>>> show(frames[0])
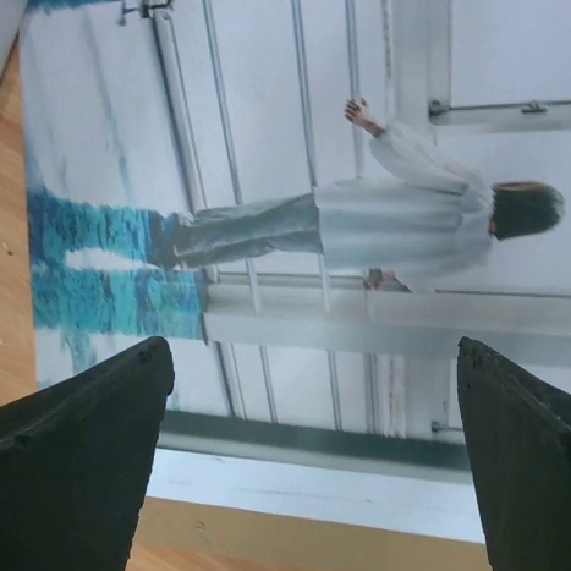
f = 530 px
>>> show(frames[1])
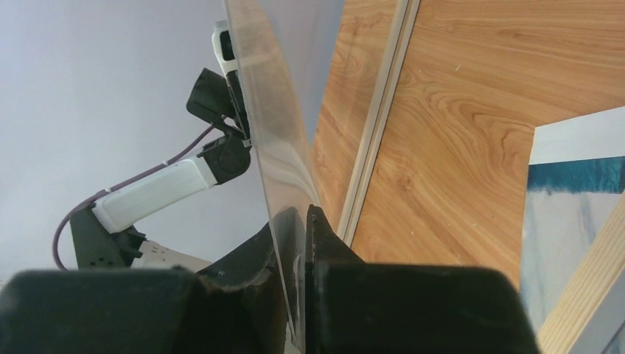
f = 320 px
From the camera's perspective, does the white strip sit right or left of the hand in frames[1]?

right

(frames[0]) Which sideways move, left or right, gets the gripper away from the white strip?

left

